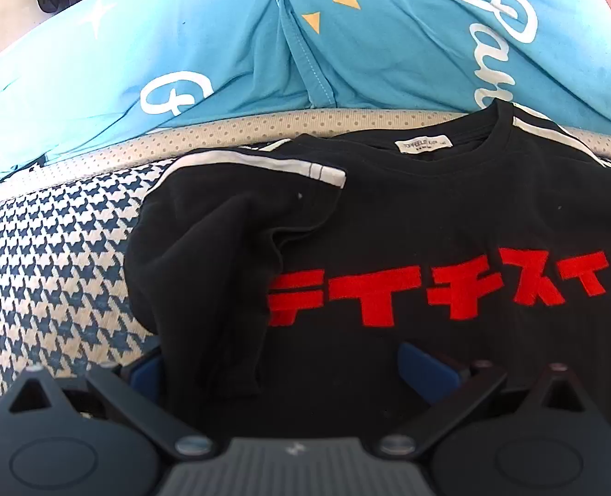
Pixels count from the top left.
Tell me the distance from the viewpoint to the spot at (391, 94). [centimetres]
25.7 centimetres.
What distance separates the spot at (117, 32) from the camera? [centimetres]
24.1 centimetres.
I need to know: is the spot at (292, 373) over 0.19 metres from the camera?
No.
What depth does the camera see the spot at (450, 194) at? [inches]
7.6 inches.
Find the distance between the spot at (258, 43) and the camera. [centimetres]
24.3 centimetres.
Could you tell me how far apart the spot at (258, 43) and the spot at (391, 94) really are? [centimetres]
11.6 centimetres.
